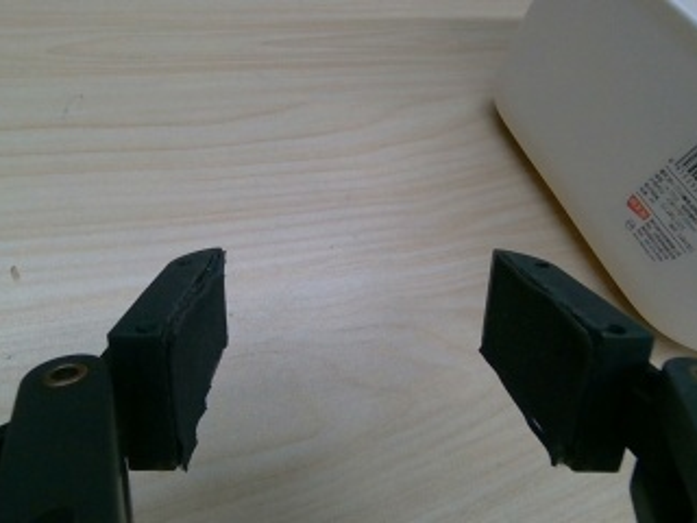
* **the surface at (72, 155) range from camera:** 175 millimetres.
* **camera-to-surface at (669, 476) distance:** 64 millimetres.
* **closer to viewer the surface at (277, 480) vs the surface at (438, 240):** The surface at (277, 480).
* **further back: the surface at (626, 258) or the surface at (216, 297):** The surface at (626, 258).
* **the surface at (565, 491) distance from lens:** 150 millimetres.
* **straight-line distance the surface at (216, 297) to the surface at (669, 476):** 76 millimetres.
